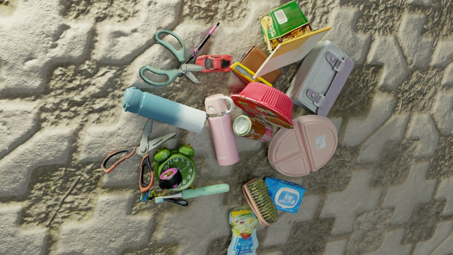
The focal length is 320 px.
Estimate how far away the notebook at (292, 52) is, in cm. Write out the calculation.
Edges: (253, 77), (331, 27)
Physical span parallel to the image plane ≈ 24.9 cm
Span in pixels = √((331 − 253)² + (77 − 27)²) = 93 px
Distance = focal length × physical span / span in pixels = 320 × 24.9 / 93 = 85.7 cm
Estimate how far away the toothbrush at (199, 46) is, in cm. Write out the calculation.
Edges: (219, 22), (186, 63)
Physical span parallel to the image plane ≈ 14.3 cm
Span in pixels = √((219 − 186)² + (63 − 22)²) = 53 px
Distance = focal length × physical span / span in pixels = 320 × 14.3 / 53 = 86.3 cm
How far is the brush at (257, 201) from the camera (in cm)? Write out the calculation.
Edges: (249, 180), (271, 224)
Physical span parallel to the image plane ≈ 14.8 cm
Span in pixels = √((271 − 249)² + (224 − 180)²) = 49 px
Distance = focal length × physical span / span in pixels = 320 × 14.8 / 49 = 96.7 cm
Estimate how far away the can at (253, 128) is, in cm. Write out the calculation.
Edges: (233, 123), (272, 136)
Physical span parallel to the image plane ≈ 11.7 cm
Span in pixels = √((272 − 233)² + (136 − 123)²) = 41 px
Distance = focal length × physical span / span in pixels = 320 × 11.7 / 41 = 91.3 cm
